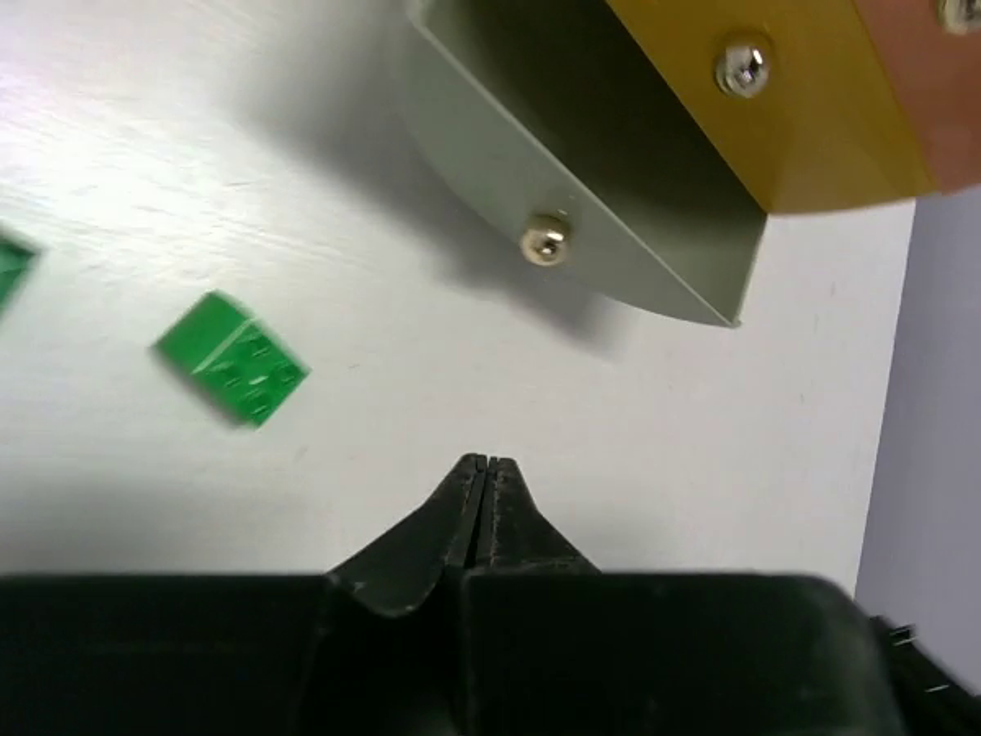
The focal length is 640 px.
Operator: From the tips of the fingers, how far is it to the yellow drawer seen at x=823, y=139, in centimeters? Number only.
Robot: 22.7
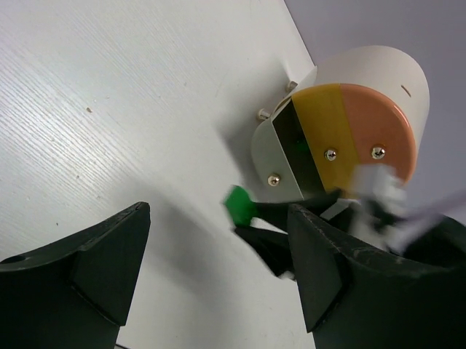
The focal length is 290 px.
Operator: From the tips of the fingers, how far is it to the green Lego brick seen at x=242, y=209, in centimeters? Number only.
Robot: 18.7
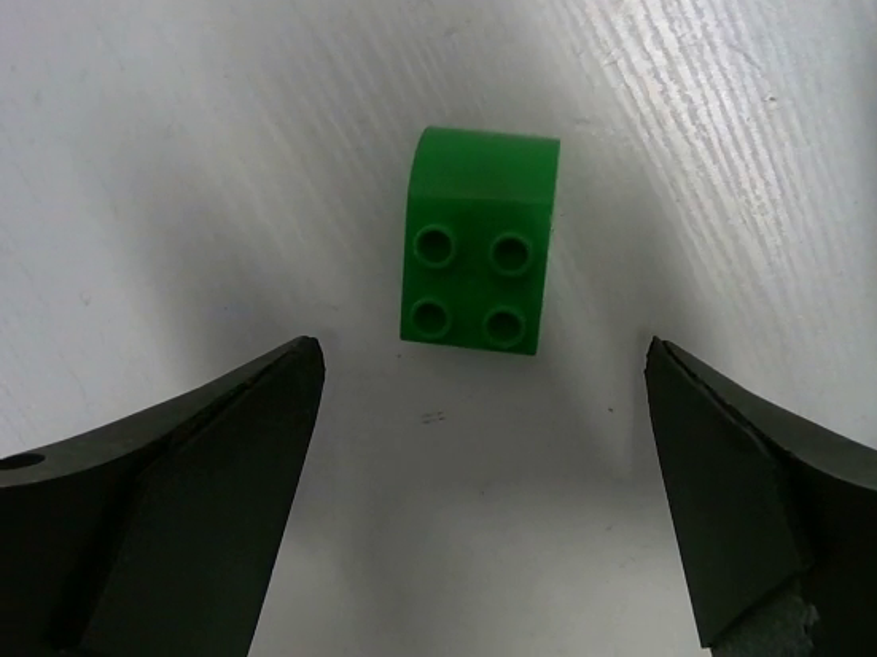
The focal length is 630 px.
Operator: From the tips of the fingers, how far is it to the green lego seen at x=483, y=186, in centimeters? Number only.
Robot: 4.1
